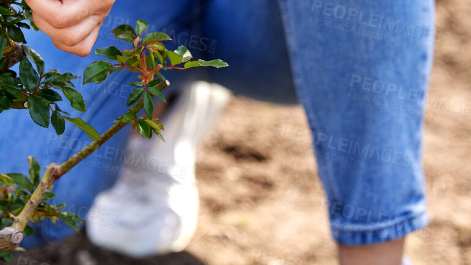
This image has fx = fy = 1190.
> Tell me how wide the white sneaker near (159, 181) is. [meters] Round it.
roughly 0.08 m
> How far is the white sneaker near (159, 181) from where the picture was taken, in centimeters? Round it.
roughly 110 cm
